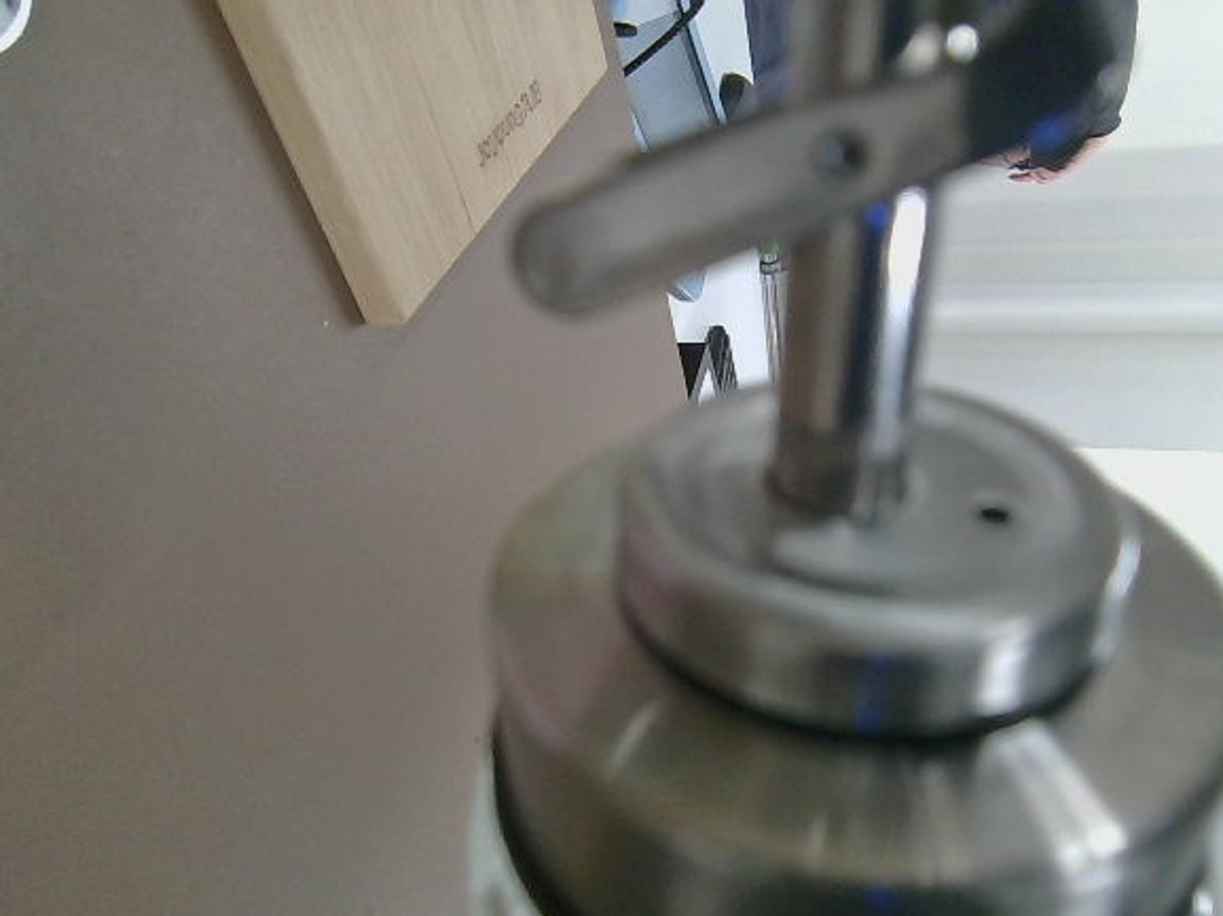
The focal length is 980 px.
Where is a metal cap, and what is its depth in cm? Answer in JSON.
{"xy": [953, 614], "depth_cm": 10.8}
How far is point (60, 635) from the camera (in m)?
0.248
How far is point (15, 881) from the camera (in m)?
0.240
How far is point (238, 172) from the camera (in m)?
0.297
